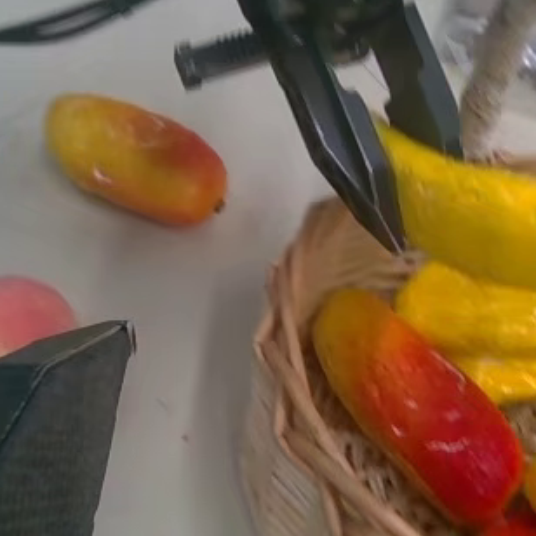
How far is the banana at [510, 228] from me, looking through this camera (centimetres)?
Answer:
18.4
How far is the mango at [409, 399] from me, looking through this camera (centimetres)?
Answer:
25.8
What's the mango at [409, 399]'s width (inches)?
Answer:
1.6
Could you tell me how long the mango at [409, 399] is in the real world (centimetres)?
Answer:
10.2
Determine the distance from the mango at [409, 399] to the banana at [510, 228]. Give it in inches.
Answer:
3.8
